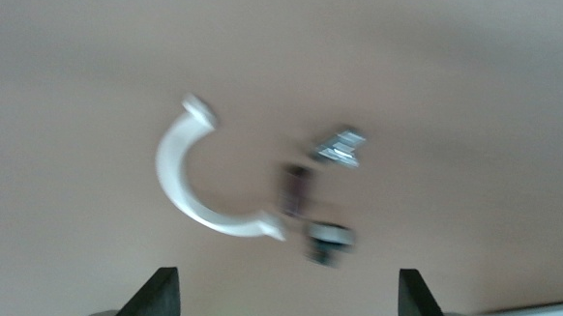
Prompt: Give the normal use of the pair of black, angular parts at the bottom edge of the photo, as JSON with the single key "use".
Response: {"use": "grasping objects"}

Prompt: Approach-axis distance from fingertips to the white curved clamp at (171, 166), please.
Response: About 0.293 m.

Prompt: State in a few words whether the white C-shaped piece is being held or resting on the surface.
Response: resting on the surface

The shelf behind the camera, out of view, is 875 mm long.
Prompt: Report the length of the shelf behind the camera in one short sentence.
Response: The shelf is 875 mm long.

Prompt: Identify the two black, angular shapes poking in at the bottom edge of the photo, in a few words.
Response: gripper fingers

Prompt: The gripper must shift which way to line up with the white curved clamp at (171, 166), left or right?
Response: Left.

